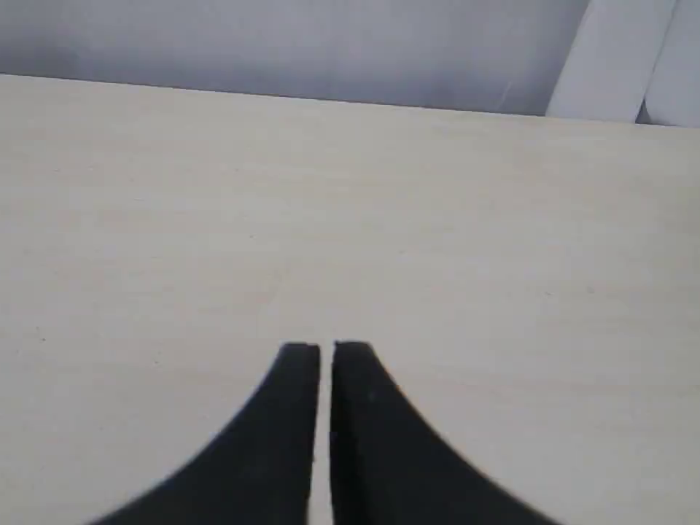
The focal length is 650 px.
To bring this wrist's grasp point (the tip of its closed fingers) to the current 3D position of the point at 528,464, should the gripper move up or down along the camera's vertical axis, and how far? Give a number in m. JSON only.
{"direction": "down", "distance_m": 0.074}

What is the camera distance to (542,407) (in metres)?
0.36

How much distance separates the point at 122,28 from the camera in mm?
637

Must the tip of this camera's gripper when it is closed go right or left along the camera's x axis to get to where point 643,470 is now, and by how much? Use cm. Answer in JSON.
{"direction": "right", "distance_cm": 14.7}

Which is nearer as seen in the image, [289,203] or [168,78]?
[289,203]

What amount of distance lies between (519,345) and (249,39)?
42.9cm

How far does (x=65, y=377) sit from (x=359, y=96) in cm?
46.9

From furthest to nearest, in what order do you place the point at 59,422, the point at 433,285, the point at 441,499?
the point at 433,285
the point at 59,422
the point at 441,499

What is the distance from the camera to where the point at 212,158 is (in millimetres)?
541

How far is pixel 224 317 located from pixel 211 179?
0.549 feet

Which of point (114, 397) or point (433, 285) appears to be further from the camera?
point (433, 285)

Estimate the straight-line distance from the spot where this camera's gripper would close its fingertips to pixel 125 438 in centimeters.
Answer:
21.6

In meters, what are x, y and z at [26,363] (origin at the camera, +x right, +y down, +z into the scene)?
(-0.167, 0.052, 0.332)

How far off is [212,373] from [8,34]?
19.19 inches

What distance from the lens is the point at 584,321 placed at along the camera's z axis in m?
0.42

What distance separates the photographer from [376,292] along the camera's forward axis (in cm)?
41.9

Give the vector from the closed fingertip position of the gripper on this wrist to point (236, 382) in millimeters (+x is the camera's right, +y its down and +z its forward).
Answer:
(-55, 39, 219)

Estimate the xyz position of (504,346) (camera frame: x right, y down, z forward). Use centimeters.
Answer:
(9.1, 5.0, 39.3)

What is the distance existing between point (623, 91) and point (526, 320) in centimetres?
39.6

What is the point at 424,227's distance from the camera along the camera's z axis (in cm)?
49.2

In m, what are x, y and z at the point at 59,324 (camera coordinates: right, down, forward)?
(-0.162, 0.035, 0.358)

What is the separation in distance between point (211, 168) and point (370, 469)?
0.48m

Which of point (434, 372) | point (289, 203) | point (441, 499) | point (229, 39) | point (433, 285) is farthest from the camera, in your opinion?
point (229, 39)

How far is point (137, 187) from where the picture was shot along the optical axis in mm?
487

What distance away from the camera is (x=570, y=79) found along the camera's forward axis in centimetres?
69.2

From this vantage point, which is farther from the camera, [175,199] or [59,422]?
[175,199]

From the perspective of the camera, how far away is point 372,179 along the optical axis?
1.787 feet
